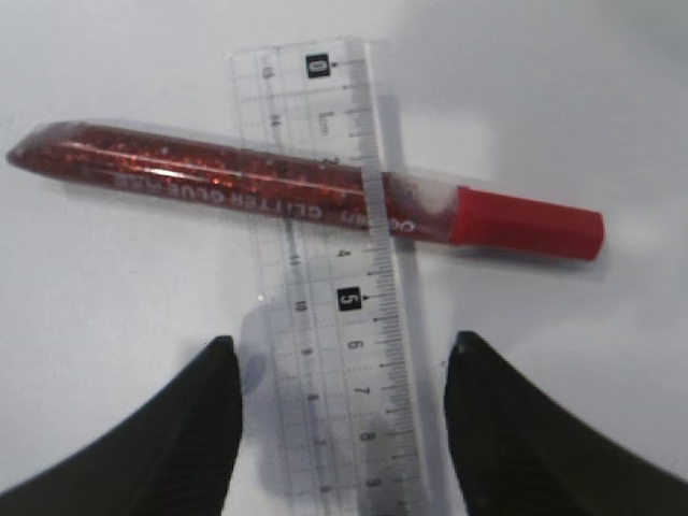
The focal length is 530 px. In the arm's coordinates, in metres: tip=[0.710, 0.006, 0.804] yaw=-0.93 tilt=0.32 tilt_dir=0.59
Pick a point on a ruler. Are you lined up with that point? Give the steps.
Ruler: at (347, 459)
Where the gripper would land: (340, 347)
Gap right in the picture ≈ 0.001 m
Gap up in the picture ≈ -0.025 m
Picture right, in the arm's axes = (cos(yaw), sin(yaw)) = (cos(-0.93), sin(-0.93)) = (0.598, -0.802)
Picture up, in the arm's axes = (-sin(yaw), cos(yaw)) = (0.802, 0.598)
Move = gap right * picture right + gap up * picture up = 0.001 * (0.598, -0.802) + (-0.025) * (0.802, 0.598) = (-0.019, -0.016) m
New position = tip + move = (0.710, 0.006) + (-0.019, -0.016) = (0.691, -0.010) m
Length of the move = sqrt((-0.019)^2 + (-0.016)^2) = 0.025 m
Lined up (within 0.02 m)? 0.025 >= 0.02, so no
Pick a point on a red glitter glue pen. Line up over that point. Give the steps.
Red glitter glue pen: at (428, 210)
Where the gripper would land: (340, 347)
Gap right in the picture ≈ 0.020 m
Gap up in the picture ≈ 0.031 m
Picture right, in the arm's axes = (cos(yaw), sin(yaw)) = (cos(-0.93), sin(-0.93)) = (0.598, -0.802)
Picture up, in the arm's axes = (-sin(yaw), cos(yaw)) = (0.802, 0.598)
Move = gap right * picture right + gap up * picture up = 0.020 * (0.598, -0.802) + 0.031 * (0.802, 0.598) = (0.037, 0.002) m
New position = tip + move = (0.710, 0.006) + (0.037, 0.002) = (0.747, 0.008) m
Length of the move = sqrt(0.037^2 + 0.002^2) = 0.037 m
Lined up before moving (within 0.02 m)? 0.037 >= 0.02, so no
